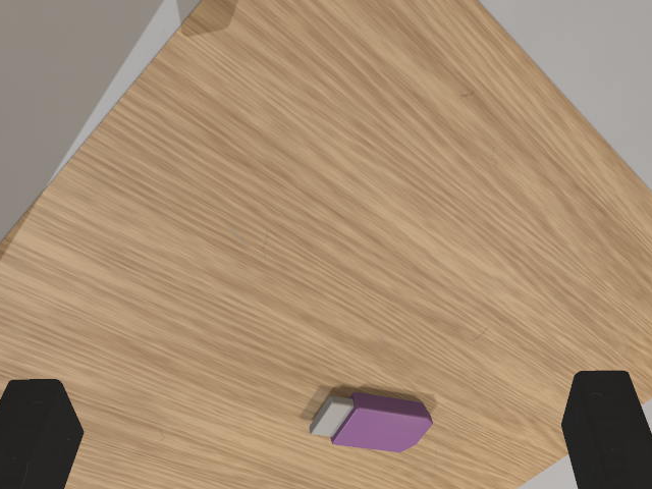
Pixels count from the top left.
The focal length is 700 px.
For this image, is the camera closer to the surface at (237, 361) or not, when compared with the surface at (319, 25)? no
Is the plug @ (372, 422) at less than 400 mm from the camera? yes
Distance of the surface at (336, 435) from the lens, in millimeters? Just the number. 288
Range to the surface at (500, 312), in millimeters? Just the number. 270
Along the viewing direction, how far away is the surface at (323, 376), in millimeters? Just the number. 275
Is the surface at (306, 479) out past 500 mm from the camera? no
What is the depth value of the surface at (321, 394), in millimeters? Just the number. 282
